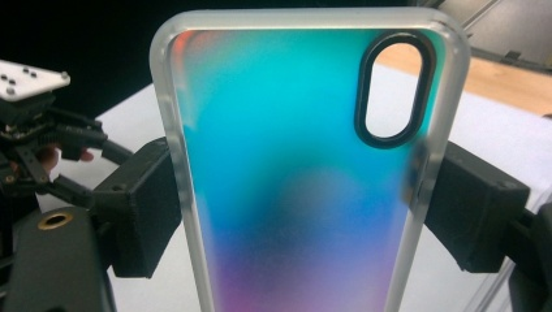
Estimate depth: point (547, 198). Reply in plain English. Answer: Looking through the camera, point (547, 198) is about 0.250 m away.
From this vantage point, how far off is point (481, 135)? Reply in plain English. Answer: Point (481, 135) has a depth from the camera of 0.309 m.
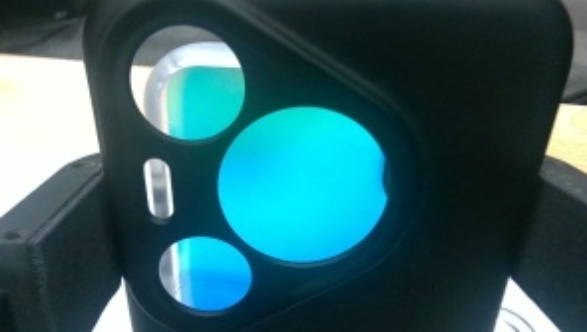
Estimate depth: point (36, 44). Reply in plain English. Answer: Looking through the camera, point (36, 44) is about 1.388 m away.
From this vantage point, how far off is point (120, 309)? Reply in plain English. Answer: Point (120, 309) has a depth from the camera of 0.183 m.
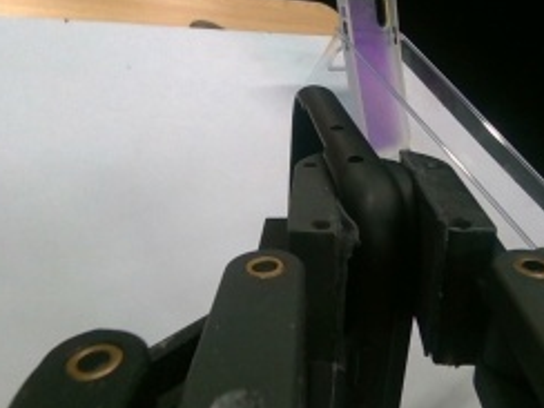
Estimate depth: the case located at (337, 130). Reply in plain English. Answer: Looking through the camera, the case located at (337, 130) is about 0.119 m away.
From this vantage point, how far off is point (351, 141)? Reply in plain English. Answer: Point (351, 141) has a depth from the camera of 0.110 m.
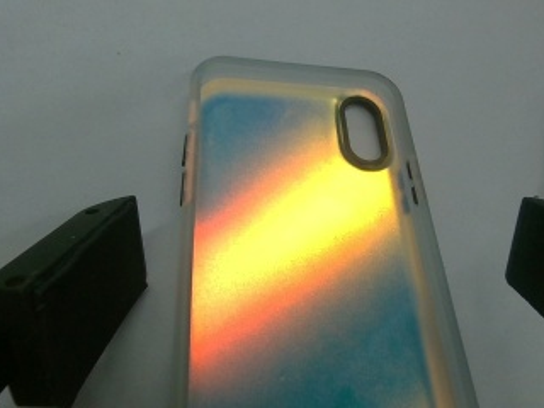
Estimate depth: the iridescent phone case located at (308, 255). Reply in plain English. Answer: Looking through the camera, the iridescent phone case located at (308, 255) is about 0.111 m away.
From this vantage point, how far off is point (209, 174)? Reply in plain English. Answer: Point (209, 174) has a depth from the camera of 0.118 m.
